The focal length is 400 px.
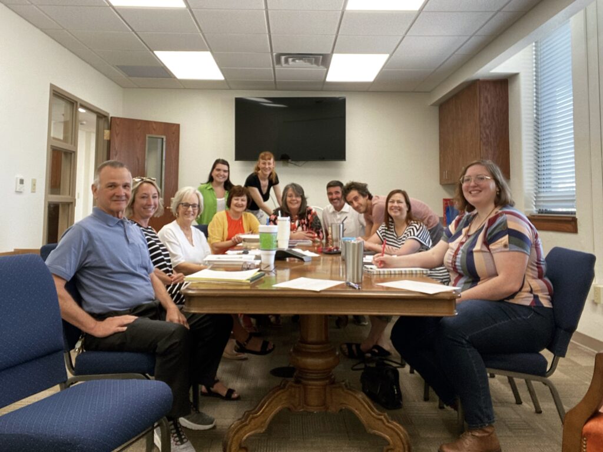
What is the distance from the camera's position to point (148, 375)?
1.48m

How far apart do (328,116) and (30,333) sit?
4.70 metres

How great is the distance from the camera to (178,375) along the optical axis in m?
1.42

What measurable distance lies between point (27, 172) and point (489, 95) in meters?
4.68

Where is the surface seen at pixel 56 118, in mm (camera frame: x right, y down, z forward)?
(-2592, -1142, 4199)

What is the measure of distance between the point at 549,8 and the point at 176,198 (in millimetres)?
3116

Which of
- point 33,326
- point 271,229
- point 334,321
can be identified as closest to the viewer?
point 33,326

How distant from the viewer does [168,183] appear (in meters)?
5.29

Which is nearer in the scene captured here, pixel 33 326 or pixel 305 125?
pixel 33 326

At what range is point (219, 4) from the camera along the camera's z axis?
3189mm

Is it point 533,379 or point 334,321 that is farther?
point 334,321

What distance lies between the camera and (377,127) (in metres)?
5.52

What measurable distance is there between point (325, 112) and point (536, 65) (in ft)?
8.00

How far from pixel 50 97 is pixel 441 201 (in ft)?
15.7

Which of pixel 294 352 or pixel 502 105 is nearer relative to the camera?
pixel 294 352

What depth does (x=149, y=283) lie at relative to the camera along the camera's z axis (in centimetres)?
171

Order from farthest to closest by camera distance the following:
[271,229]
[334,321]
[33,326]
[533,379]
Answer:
[334,321] > [271,229] > [533,379] > [33,326]

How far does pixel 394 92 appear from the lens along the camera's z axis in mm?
5504

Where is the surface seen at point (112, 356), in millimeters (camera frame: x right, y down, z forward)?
(-669, 461, 1404)

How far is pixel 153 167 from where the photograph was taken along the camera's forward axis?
207 inches

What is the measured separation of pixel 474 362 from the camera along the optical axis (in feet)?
4.70

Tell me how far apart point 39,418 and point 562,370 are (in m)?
2.69

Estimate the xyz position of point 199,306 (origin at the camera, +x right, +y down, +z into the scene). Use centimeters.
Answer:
(-31, 24, 121)
